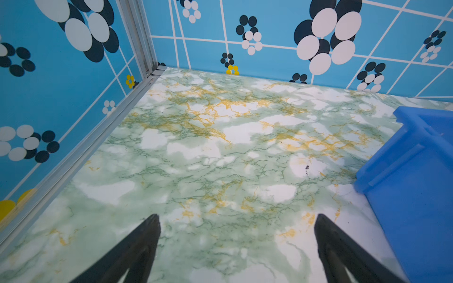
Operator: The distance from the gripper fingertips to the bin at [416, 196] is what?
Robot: roughly 198 mm
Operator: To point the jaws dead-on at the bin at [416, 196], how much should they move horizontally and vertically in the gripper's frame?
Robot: 187 mm to the right, 35 mm down
